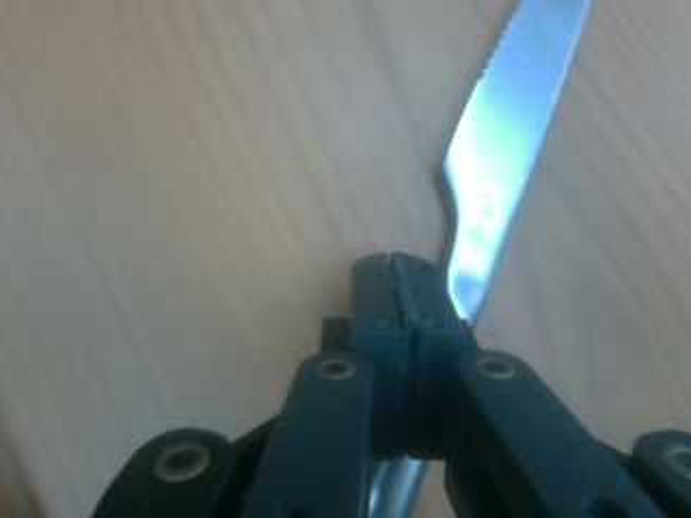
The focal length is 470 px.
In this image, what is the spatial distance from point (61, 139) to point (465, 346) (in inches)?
4.02

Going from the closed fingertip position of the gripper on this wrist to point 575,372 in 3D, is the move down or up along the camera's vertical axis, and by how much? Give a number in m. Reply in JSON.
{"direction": "down", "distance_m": 0.020}

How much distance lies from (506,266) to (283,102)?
0.226 feet

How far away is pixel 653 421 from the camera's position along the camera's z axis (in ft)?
0.383

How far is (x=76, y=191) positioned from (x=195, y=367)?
50 mm

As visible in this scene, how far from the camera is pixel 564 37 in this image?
0.408 feet

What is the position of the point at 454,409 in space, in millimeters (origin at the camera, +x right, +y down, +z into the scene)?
(16, 23, 70)

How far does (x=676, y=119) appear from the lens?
0.125 meters

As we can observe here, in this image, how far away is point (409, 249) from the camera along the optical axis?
0.376ft

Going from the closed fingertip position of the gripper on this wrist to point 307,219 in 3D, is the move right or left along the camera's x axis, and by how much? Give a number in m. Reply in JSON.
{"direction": "left", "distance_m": 0.018}

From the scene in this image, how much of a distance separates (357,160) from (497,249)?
0.135 feet

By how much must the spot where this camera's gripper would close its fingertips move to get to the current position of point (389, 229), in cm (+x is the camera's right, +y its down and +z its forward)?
(0.2, -1.6, 0.3)

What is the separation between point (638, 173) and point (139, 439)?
140 millimetres

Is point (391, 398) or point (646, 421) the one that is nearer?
point (391, 398)

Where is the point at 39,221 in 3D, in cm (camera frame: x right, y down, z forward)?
(-7.1, -0.9, 10.8)

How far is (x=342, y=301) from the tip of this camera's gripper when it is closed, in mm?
10

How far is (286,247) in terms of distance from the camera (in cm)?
11.3

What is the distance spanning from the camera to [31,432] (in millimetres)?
103

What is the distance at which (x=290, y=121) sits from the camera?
4.55 inches

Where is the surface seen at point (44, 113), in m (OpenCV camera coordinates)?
(-0.071, -0.035, 0.110)

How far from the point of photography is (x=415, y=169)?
0.118 metres

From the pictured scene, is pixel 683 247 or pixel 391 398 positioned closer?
pixel 391 398

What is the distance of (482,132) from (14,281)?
0.385 feet

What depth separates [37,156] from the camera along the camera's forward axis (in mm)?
109
